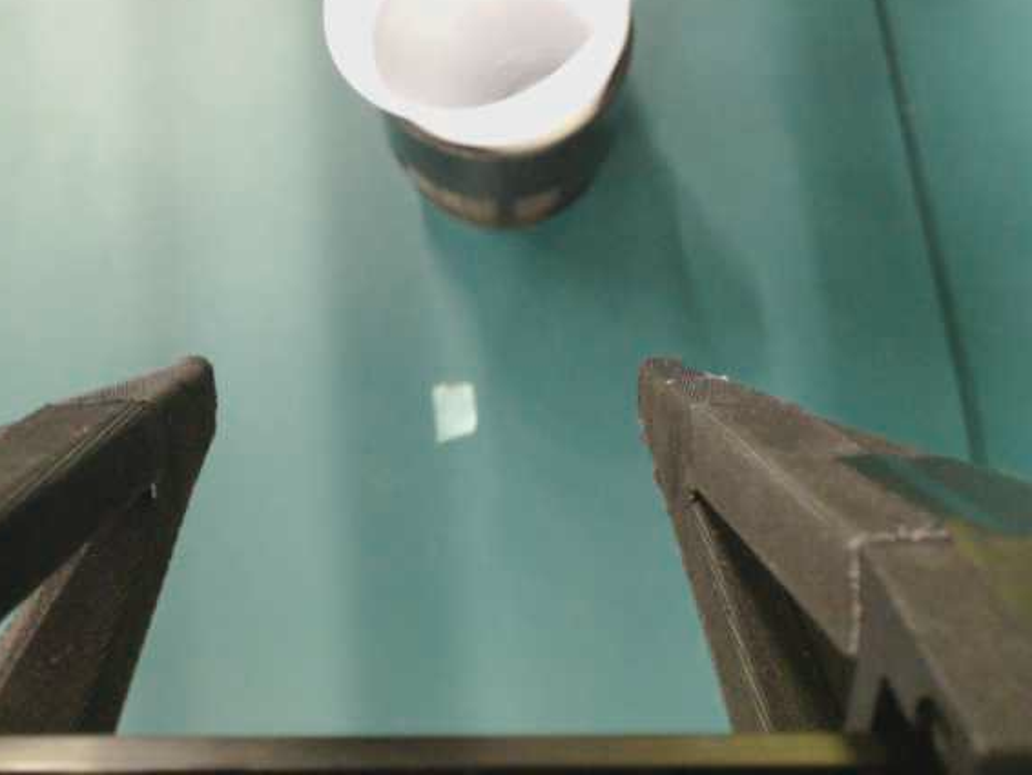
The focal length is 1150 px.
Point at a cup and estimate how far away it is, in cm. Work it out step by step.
Pixel: (478, 13)
Edge pixels: (334, 62), (628, 62)
Apparent size = 628 - 334 = 294 px
Real size: about 7.8 cm
Depth = focal length * real size / apparent size = 1150 * 7.8 / 294 = 30.5 cm
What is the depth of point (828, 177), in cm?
36.4
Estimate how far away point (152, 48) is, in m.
0.392
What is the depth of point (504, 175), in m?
0.325
